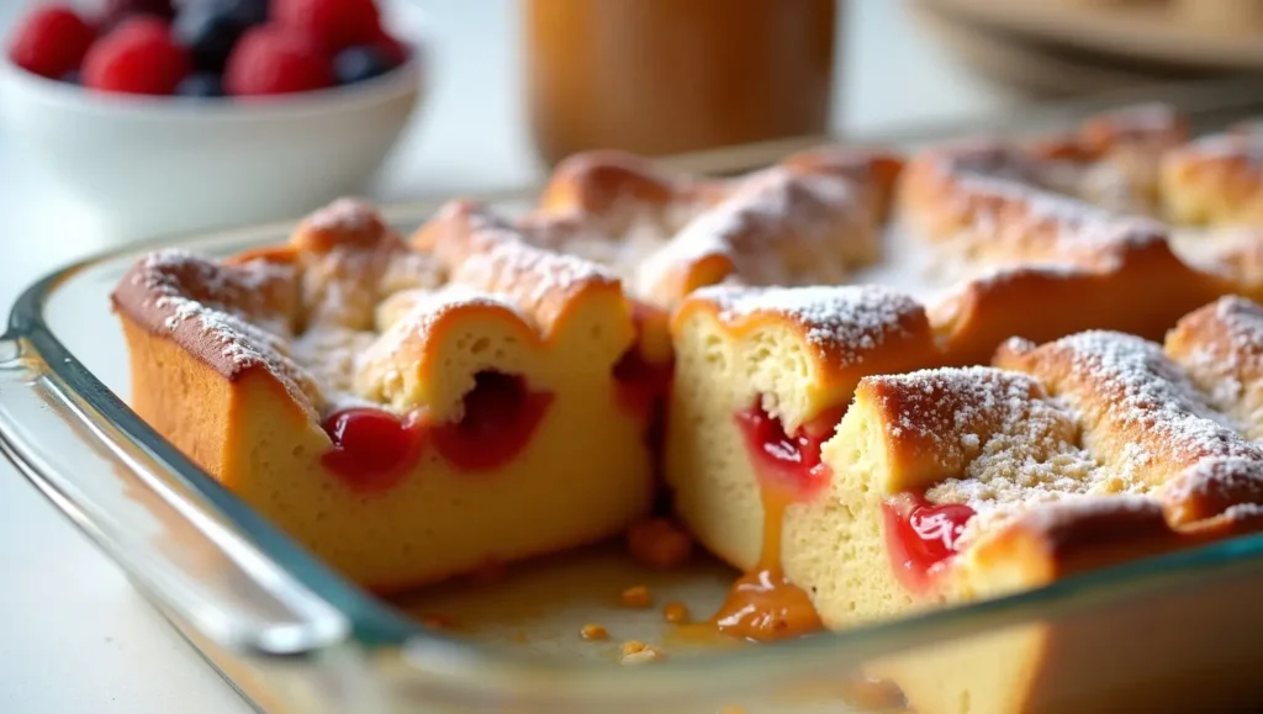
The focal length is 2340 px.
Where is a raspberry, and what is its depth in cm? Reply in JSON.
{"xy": [276, 63], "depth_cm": 47.3}
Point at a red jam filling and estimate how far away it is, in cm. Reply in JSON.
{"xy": [491, 422], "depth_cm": 37.6}
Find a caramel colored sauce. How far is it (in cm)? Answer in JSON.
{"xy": [769, 588], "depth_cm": 37.3}
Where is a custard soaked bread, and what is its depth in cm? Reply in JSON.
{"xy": [399, 391], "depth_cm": 36.6}
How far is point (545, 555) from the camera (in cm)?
39.1
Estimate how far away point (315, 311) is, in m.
0.385
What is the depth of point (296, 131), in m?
0.471
